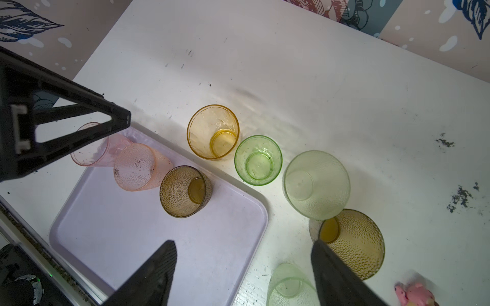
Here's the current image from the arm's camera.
Does the pink plush toy fall inside the left half of the frame?
1. no
2. yes
1
Panning which way, left or right, would carry the pink plush toy out of view before it ever reaches the centre?
1. right
2. left
2
